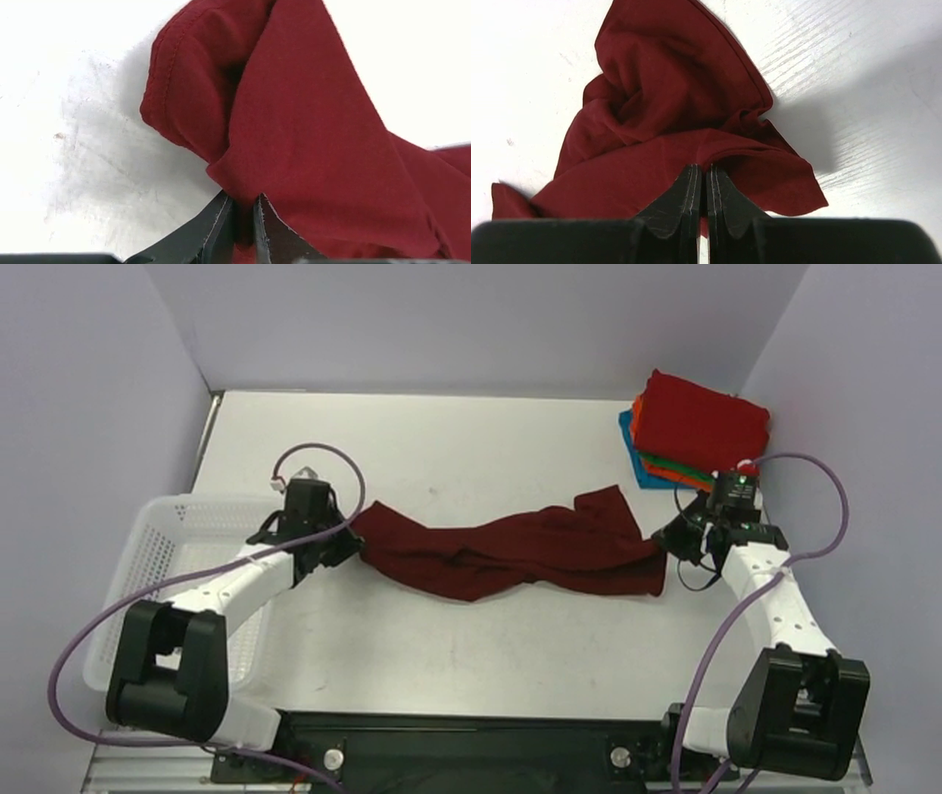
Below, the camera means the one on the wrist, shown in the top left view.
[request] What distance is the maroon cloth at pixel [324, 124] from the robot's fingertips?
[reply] around 3.3 inches
